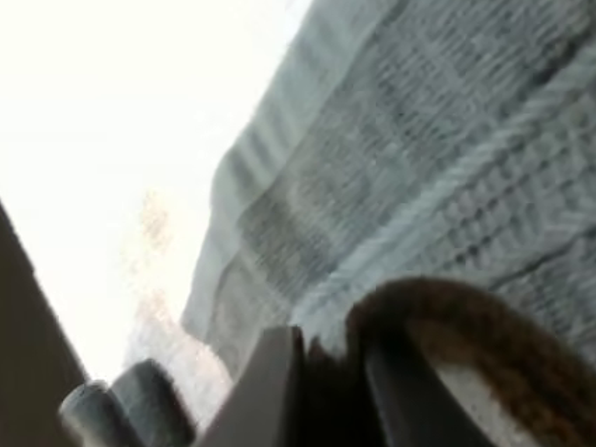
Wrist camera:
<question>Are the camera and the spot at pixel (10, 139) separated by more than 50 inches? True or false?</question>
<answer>false</answer>
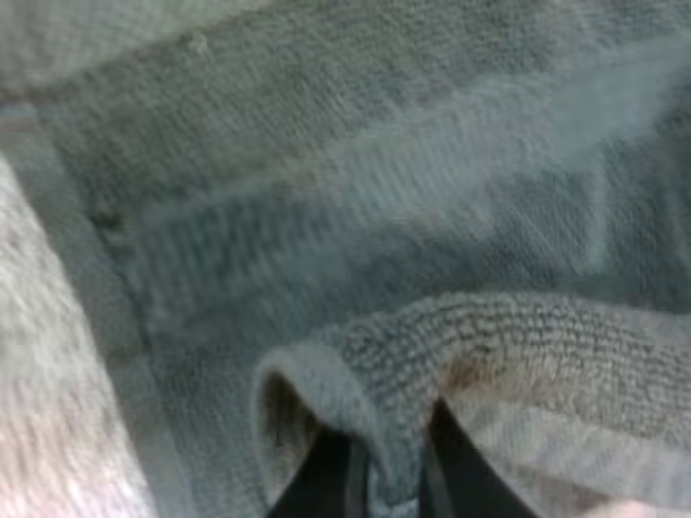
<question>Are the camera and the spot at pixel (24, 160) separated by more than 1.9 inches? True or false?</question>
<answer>true</answer>
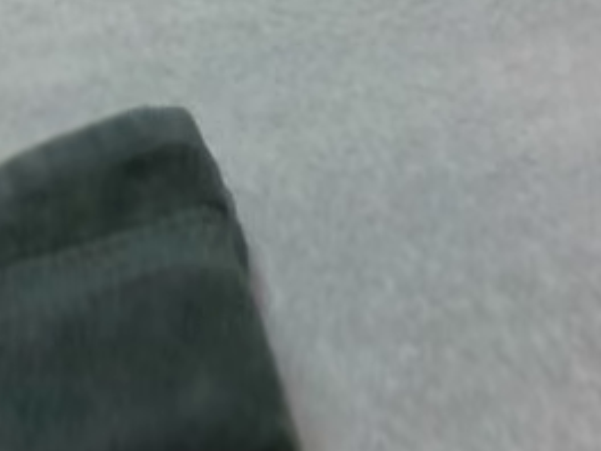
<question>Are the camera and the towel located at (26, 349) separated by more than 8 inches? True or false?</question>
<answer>true</answer>
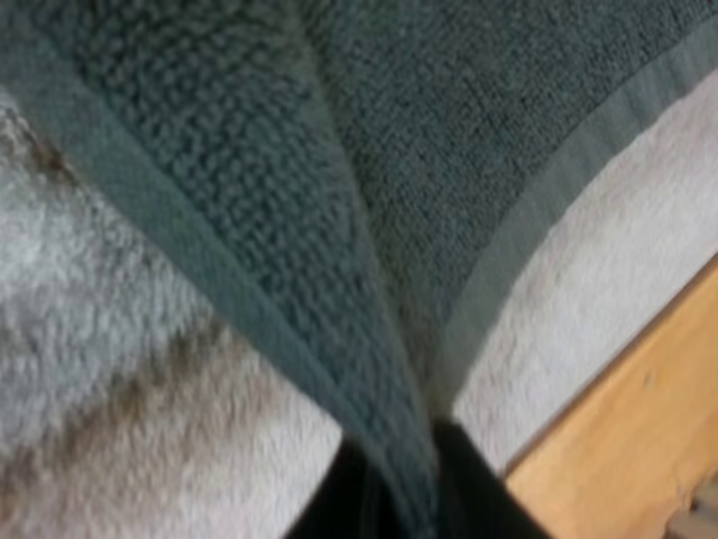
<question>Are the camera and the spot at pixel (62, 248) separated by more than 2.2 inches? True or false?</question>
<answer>true</answer>
